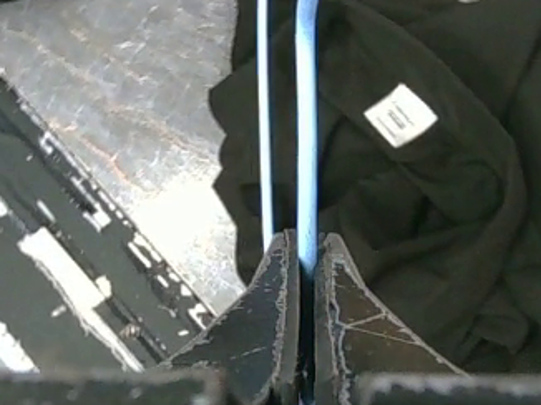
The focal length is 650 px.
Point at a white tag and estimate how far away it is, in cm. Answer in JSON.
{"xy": [402, 115], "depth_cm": 39.5}
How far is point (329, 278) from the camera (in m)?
0.113
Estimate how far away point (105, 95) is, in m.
0.485
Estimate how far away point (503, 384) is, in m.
0.034
